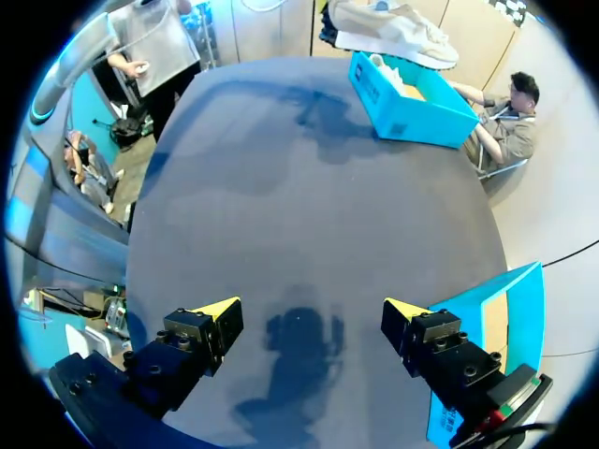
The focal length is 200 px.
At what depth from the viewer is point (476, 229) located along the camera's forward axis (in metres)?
0.379

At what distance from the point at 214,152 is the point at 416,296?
54.0 cm

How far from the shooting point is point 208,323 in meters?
0.065

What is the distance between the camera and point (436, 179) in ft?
1.373

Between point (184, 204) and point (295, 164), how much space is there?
0.257 metres

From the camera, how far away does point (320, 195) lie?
0.380 m

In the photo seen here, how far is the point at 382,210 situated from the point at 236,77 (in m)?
0.721

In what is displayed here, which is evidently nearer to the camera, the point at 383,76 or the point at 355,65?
the point at 383,76

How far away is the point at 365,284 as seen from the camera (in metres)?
0.326

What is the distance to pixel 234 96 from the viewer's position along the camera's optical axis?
19.48 inches

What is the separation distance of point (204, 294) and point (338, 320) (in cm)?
24.0

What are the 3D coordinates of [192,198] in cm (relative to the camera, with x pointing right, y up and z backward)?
(-25.9, 6.7, -36.5)

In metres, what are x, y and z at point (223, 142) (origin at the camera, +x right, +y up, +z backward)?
(-0.222, 0.217, -0.420)

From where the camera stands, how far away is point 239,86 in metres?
0.519

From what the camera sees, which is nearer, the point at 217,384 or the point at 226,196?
the point at 217,384

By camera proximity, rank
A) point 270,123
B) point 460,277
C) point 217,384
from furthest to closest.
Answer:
point 270,123
point 460,277
point 217,384

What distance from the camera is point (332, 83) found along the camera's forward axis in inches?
21.09

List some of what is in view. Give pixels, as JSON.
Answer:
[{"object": "held sneaker", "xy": [394, 23]}]
